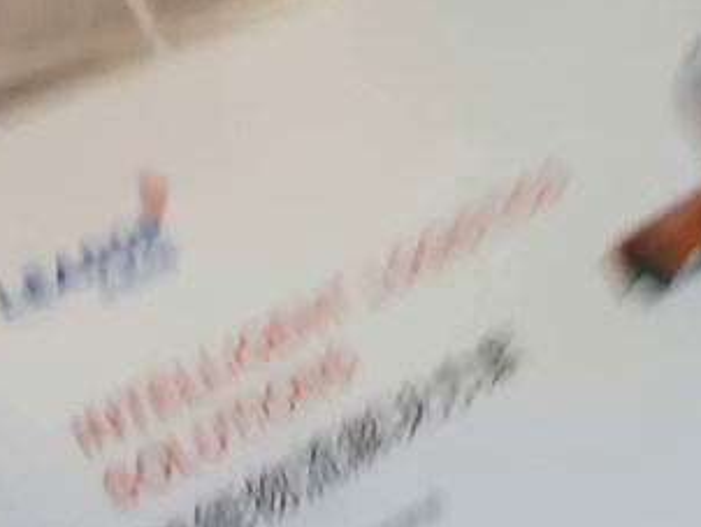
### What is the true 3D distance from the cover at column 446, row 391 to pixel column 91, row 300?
Roughly 3.7 in

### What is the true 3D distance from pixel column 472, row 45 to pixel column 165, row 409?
Roughly 6.2 in

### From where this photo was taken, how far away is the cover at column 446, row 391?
Roughly 14.4 in

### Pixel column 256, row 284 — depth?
Roughly 14.4 in

